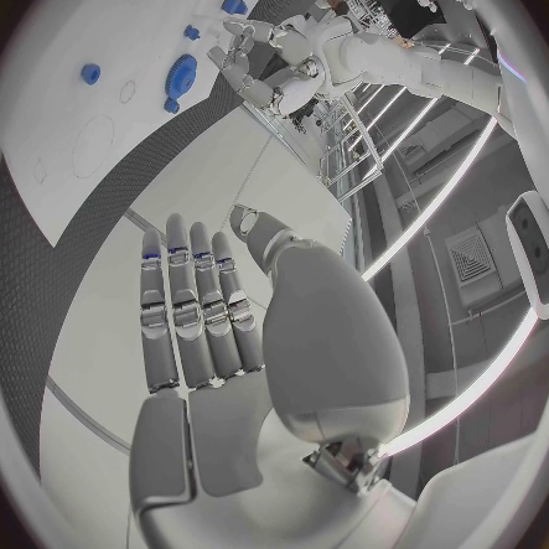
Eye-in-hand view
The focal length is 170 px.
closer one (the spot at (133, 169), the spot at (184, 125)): The spot at (133, 169)
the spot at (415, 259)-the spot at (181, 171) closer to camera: The spot at (181, 171)
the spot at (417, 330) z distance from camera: 137.6 cm
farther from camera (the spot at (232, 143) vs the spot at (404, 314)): The spot at (404, 314)
